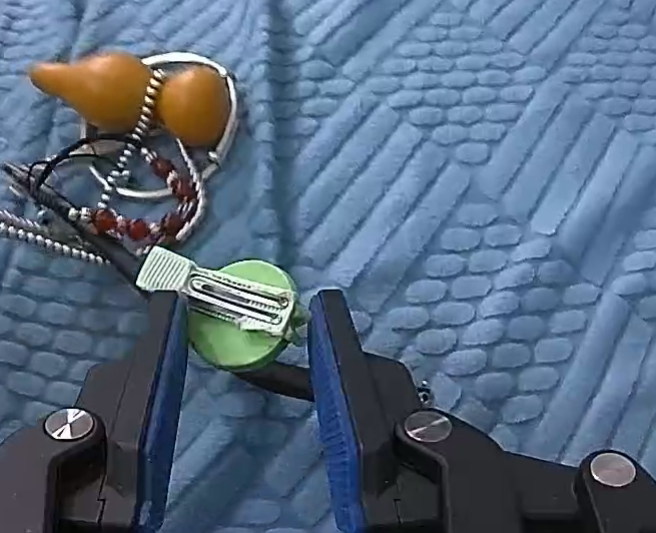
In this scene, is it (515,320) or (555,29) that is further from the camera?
(555,29)

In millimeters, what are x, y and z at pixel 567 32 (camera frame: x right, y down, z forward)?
(104, -93, 232)

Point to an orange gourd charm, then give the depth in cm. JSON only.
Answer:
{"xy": [135, 92], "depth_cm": 20.3}

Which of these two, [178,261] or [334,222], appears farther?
[334,222]

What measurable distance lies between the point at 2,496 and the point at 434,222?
16.1cm

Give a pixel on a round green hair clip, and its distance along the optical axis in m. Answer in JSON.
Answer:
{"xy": [245, 319], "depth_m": 0.117}

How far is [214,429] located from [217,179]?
8.6 centimetres

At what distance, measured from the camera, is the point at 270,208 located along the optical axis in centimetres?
20.6

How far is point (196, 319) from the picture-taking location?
0.395 feet

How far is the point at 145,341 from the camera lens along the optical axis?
9.9 cm

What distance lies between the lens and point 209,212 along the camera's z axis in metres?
0.206

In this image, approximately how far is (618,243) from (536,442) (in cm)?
7.2

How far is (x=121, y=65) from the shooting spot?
0.202 meters

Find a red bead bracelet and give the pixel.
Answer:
(157, 210)

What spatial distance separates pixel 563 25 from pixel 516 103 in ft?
0.169

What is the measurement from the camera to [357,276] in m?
0.195

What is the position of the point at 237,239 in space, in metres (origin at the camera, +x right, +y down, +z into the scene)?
(-0.030, -0.009, 0.202)

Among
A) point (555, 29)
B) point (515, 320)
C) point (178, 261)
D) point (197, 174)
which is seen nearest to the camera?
point (178, 261)

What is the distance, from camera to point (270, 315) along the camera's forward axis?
4.58 inches

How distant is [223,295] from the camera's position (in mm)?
119
